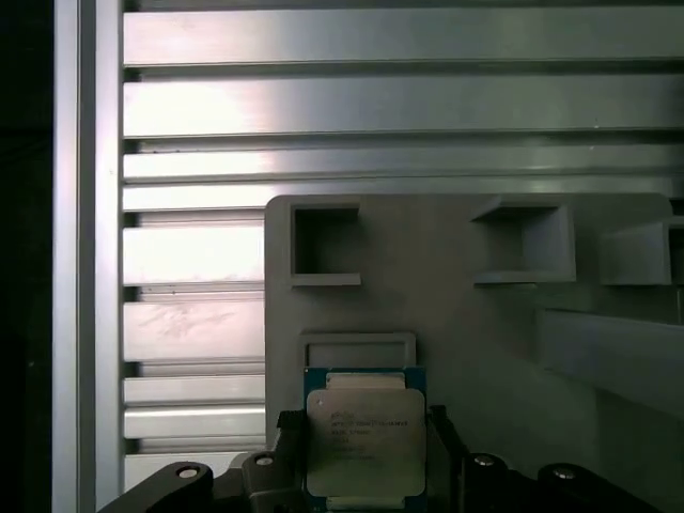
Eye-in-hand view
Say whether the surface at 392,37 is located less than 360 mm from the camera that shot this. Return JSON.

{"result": true}

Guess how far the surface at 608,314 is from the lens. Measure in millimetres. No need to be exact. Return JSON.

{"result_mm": 221}

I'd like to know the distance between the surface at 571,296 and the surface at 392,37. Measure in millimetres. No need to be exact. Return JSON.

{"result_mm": 170}

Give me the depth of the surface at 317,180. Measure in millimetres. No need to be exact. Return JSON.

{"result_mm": 230}

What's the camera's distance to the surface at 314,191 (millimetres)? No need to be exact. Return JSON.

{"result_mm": 230}

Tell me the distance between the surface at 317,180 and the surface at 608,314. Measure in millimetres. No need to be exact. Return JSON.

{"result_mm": 170}

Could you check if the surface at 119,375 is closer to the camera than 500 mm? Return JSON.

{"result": true}

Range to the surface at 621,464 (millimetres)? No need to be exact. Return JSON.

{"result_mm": 217}

